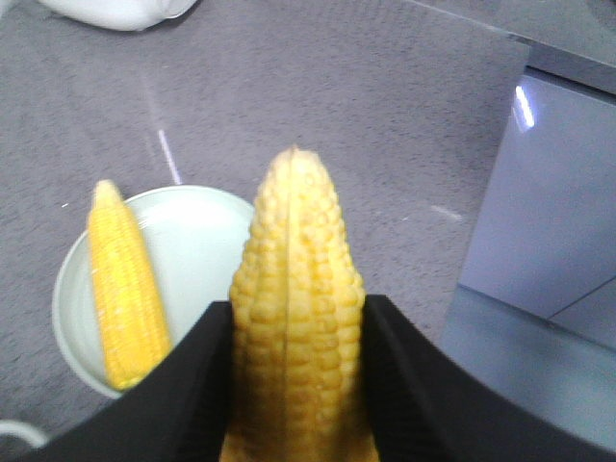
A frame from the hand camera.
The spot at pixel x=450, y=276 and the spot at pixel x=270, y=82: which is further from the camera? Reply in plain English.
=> That's the spot at pixel x=270, y=82.
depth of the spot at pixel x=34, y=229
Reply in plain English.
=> Looks like 0.454 metres.
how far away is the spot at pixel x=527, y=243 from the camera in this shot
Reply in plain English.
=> About 1.058 metres from the camera.
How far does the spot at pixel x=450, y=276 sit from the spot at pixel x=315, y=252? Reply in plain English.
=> Estimated: 0.378 metres.
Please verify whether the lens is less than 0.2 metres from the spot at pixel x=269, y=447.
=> Yes
